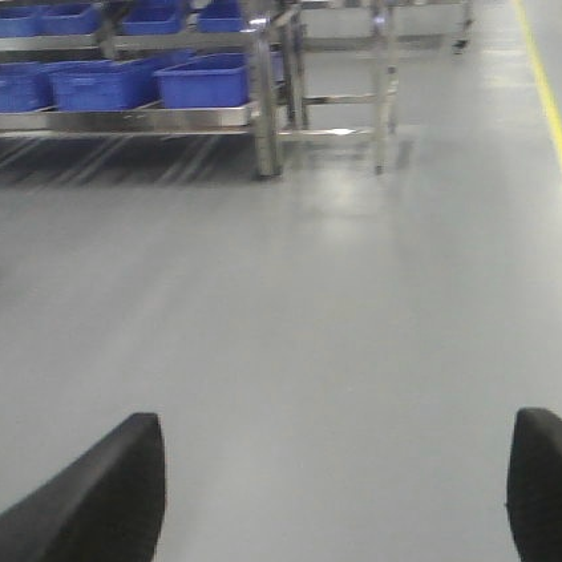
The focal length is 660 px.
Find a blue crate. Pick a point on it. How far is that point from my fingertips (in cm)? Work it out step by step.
Where the fingertips would meet: pixel (343, 453), depth ~ 12.0 cm
Blue crate: pixel (213, 80), depth ~ 272.0 cm
Forward = object depth - fingertip depth = 272.0 - 12.0 = 260.0 cm
Right of the fingertips ~ -53.1 cm
Down from the fingertips ~ -89.6 cm
Straight-line distance = sqrt(forward**2 + right**2 + down**2) = sqrt(260.0**2 + (-53.1)**2 + (-89.6)**2) = 280.1 cm
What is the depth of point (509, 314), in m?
1.940
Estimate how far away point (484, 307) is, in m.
1.977
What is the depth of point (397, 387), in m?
1.687
